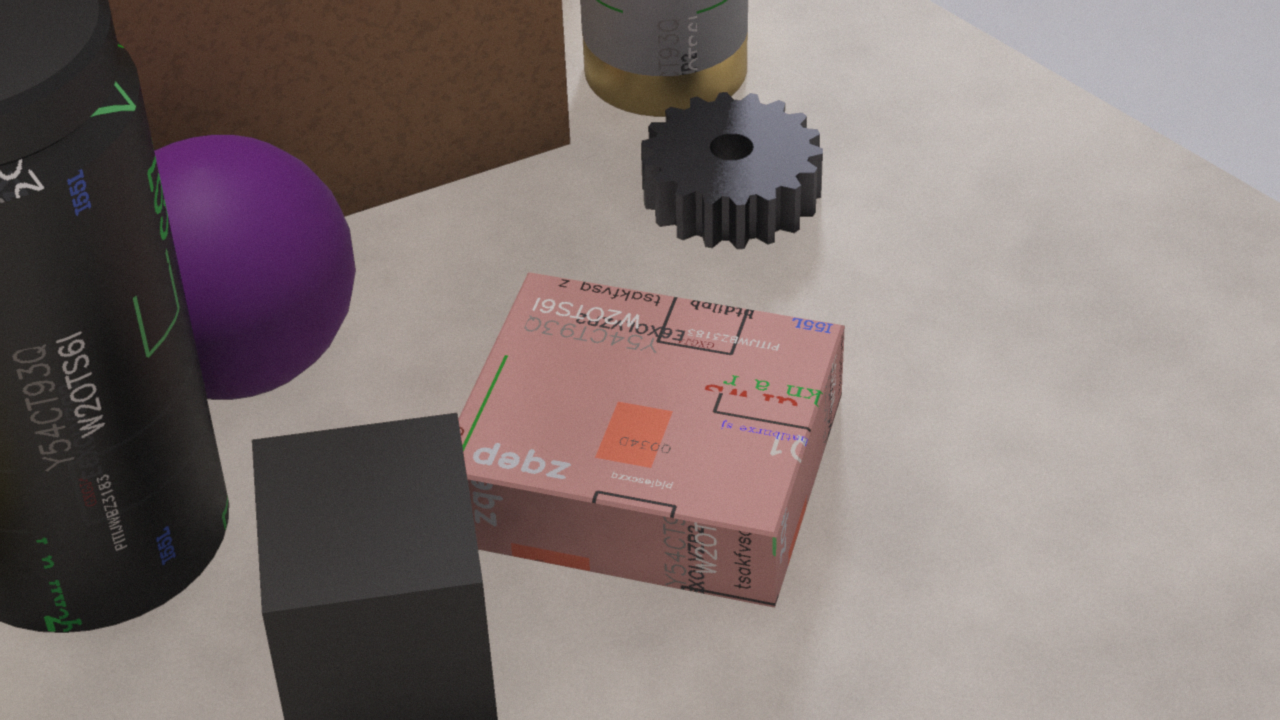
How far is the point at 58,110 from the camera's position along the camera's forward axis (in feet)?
1.519

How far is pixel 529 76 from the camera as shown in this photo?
666 millimetres

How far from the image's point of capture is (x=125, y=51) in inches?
19.64

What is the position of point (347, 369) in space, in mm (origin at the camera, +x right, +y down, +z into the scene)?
(-77, 3, 622)

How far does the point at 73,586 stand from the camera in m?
0.540

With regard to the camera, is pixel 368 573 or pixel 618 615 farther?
pixel 618 615

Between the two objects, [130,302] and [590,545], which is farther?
[590,545]

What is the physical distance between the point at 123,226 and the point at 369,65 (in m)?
0.162

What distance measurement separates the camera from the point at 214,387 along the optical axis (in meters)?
0.587

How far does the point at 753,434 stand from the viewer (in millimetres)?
563

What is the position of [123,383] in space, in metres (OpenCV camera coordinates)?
(-0.112, 0.005, 0.510)

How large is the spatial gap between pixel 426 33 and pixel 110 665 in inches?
7.68

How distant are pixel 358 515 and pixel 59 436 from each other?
0.219ft

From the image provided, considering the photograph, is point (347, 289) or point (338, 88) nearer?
point (347, 289)

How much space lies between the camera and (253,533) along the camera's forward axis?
1.902 ft

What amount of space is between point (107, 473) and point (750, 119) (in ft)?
0.755

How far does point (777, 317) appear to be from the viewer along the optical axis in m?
0.593

